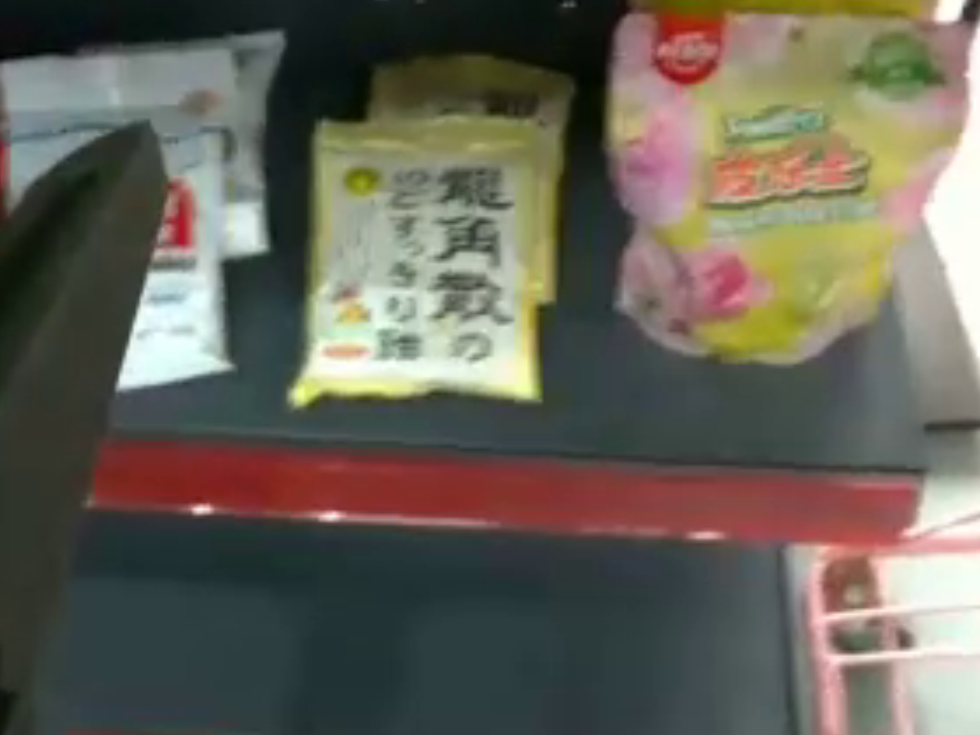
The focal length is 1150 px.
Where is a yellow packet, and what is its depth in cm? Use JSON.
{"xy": [425, 257], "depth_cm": 64.9}
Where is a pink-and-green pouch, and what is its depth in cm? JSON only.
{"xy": [778, 148], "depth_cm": 55.2}
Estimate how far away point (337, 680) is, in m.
0.920
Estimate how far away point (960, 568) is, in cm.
105.3
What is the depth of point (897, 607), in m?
1.020
